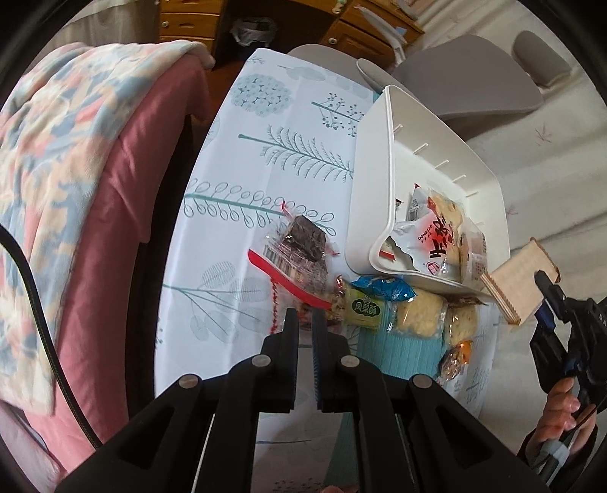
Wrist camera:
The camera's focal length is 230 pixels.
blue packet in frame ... yes
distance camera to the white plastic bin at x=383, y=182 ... 199 mm
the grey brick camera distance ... not in this picture
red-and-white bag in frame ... yes
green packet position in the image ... x=360, y=309
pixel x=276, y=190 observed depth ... 239 mm
